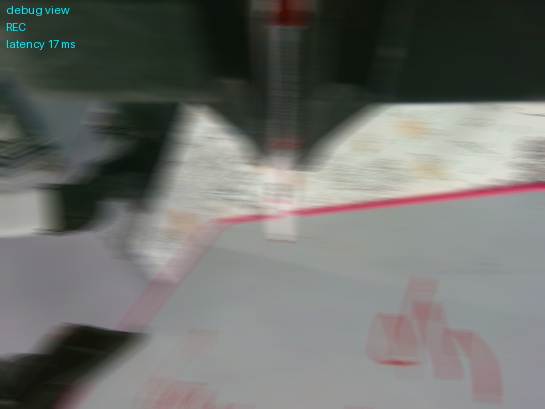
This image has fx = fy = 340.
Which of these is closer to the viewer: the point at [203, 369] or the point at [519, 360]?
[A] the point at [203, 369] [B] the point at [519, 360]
B

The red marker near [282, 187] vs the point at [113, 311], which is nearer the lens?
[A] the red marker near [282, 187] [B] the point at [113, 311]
A

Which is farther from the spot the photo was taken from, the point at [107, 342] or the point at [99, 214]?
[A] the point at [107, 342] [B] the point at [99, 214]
B

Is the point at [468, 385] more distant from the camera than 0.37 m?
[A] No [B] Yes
A

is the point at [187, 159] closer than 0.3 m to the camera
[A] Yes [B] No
B

